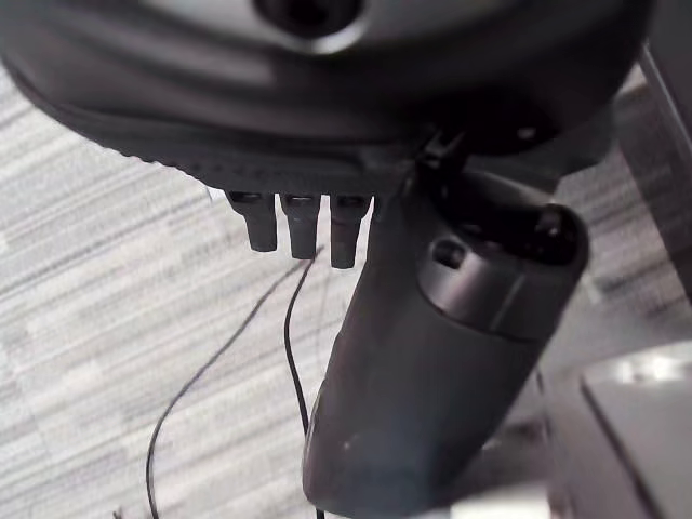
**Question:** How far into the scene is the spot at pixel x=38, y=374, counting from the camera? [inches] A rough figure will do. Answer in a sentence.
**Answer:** From where the picture was taken, the spot at pixel x=38, y=374 is about 22 in away.

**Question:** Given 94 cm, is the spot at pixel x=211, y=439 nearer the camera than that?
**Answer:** Yes

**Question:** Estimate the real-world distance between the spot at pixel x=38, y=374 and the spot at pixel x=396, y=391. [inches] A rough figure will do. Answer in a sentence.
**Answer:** The spot at pixel x=38, y=374 and the spot at pixel x=396, y=391 are 30 in apart.

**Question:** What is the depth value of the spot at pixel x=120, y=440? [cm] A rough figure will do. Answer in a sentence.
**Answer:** The estimated depth of the spot at pixel x=120, y=440 from the camera is 56 cm.

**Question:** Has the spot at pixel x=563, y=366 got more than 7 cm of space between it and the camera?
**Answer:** Yes

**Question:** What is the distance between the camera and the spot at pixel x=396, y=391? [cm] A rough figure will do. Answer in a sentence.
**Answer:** Along the camera's viewing axis, the spot at pixel x=396, y=391 is 6 cm out.

